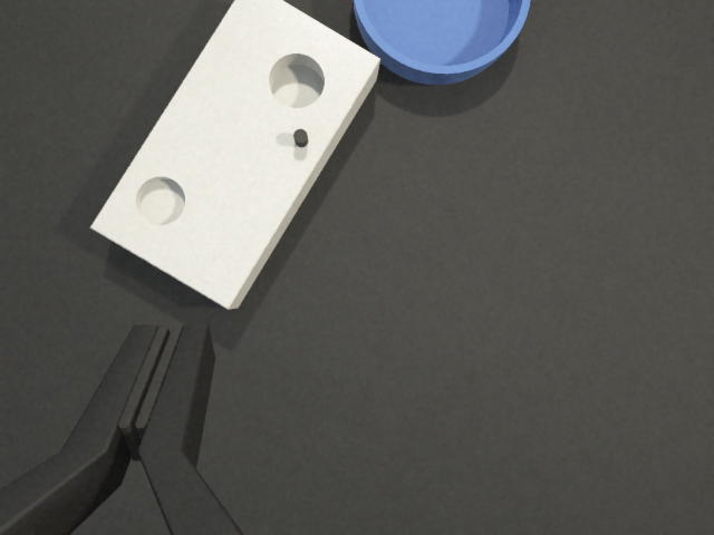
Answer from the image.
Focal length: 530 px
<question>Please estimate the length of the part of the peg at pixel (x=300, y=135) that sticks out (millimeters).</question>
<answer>6</answer>
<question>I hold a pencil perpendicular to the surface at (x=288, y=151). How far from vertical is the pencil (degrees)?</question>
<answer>0</answer>
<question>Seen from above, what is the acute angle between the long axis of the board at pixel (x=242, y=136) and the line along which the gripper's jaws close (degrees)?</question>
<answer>59</answer>
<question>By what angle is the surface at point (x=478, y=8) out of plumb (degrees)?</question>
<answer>90</answer>
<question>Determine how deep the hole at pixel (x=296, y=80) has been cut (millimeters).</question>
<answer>9</answer>
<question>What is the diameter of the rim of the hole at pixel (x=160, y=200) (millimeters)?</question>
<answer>17</answer>
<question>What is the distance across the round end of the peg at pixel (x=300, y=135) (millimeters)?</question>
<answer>5</answer>
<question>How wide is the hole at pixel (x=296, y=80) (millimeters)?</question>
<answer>20</answer>
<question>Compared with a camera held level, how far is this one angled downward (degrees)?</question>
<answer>86</answer>
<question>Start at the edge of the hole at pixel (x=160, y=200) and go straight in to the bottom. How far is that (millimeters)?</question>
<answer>4</answer>
